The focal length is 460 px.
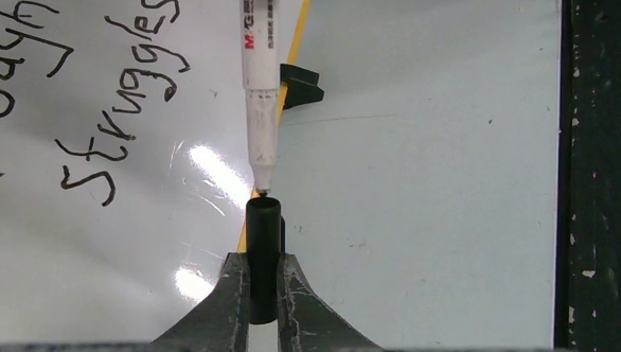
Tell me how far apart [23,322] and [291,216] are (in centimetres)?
17.2

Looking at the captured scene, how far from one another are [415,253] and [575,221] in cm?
7.8

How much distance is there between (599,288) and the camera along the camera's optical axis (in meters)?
0.207

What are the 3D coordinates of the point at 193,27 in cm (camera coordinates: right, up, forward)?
(-8.8, 11.1, 34.2)

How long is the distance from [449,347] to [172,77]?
0.244 meters

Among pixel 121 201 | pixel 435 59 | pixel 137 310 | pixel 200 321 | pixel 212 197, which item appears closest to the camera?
pixel 200 321

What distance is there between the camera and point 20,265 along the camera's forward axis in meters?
0.239

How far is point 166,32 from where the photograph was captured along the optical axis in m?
0.332

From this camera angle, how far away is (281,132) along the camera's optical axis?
36.0cm

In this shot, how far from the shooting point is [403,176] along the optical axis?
0.287 m

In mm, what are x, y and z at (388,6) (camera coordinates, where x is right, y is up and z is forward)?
(60, 133, 375)

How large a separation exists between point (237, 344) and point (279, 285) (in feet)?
0.121

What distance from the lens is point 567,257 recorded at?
22.2cm

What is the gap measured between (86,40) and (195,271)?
0.581 ft

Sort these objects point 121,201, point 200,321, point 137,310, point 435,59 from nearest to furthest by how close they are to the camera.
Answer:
point 200,321, point 137,310, point 121,201, point 435,59

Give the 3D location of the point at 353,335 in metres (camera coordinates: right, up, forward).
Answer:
(0.008, -0.029, 0.081)

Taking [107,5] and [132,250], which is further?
[107,5]

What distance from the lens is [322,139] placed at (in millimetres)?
335

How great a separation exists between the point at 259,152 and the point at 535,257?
0.168 meters

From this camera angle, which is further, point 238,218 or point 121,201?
point 238,218

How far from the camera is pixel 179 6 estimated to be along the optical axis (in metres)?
0.345

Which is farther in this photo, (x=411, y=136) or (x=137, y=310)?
(x=411, y=136)

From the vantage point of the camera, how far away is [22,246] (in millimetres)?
243
